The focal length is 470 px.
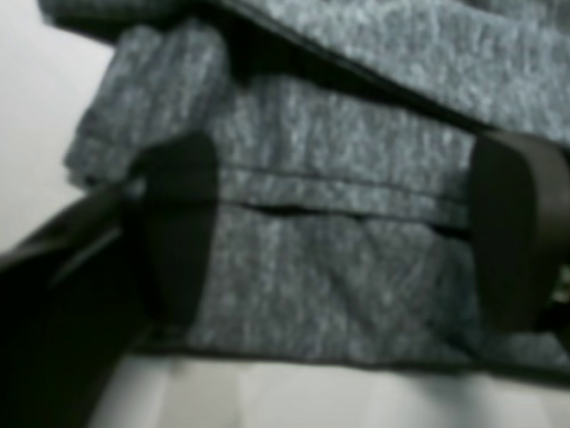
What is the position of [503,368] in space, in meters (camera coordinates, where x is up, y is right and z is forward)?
(-0.047, 0.066, 0.136)

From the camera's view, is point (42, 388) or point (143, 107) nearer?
point (42, 388)

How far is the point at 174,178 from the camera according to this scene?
9.0cm

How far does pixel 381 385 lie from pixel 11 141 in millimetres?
117

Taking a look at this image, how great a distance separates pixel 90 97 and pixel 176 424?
0.289 ft

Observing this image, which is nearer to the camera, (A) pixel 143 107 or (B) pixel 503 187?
(B) pixel 503 187

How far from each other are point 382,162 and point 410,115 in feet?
0.050

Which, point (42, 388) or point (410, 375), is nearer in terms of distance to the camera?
point (42, 388)

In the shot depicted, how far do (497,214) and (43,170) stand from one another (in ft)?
0.361

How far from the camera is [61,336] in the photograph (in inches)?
2.80

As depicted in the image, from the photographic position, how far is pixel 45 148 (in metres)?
0.128

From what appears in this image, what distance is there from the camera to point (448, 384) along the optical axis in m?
0.135

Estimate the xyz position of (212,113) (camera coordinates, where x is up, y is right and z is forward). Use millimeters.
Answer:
(27, -19, 127)

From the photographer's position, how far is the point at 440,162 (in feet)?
0.408

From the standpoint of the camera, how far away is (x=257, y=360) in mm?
131

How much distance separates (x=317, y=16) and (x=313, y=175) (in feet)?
0.130

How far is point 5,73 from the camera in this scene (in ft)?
0.418

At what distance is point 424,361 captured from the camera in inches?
5.04

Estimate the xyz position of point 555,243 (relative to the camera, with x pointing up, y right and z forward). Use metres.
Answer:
(-0.005, 0.043, 0.071)

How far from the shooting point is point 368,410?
0.133 metres
